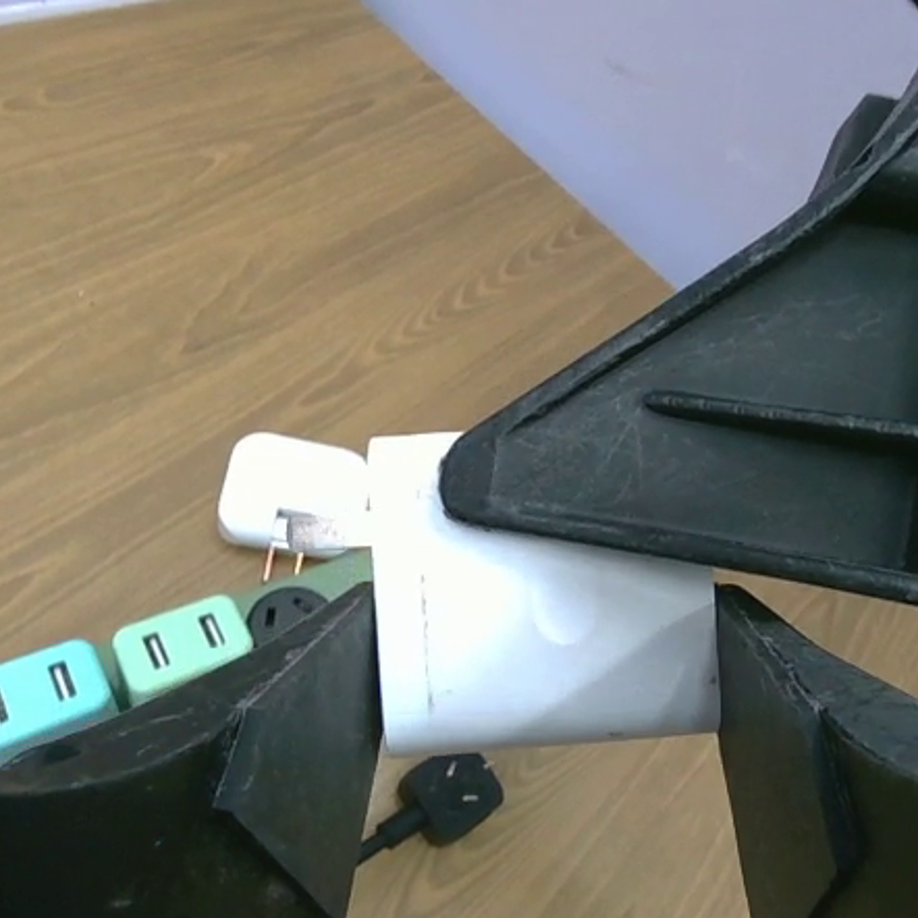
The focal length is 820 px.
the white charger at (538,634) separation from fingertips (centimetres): 2.0
